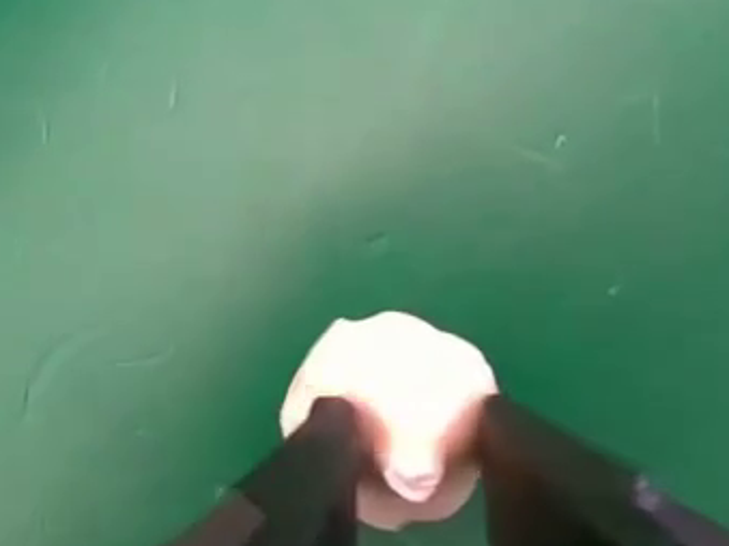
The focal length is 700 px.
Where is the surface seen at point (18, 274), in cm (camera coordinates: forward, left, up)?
(12.8, 6.5, 0.0)

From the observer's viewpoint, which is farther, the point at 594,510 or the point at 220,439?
the point at 220,439

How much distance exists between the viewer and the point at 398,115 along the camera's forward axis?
5.09 inches

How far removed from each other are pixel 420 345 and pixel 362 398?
0.014m

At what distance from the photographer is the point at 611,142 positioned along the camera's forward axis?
13.1 cm

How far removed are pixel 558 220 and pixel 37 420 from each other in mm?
105

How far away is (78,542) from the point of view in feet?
0.427

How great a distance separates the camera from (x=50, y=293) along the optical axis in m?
0.128

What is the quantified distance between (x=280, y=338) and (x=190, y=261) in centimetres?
2.2

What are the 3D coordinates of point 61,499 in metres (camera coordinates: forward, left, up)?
(0.130, 0.058, -0.044)

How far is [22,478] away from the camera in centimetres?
12.9

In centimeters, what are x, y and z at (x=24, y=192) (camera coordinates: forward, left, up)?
(12.7, 6.3, 1.5)

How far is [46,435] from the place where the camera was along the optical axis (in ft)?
0.423

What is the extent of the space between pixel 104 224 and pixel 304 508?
0.080 m

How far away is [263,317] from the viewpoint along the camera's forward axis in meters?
0.130

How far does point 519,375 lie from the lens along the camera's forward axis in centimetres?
13.2

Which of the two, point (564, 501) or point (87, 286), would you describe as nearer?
point (564, 501)

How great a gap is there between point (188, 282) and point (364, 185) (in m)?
0.037

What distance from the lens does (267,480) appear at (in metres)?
0.074

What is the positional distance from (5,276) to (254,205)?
4.8 centimetres

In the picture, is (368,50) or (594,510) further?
(368,50)
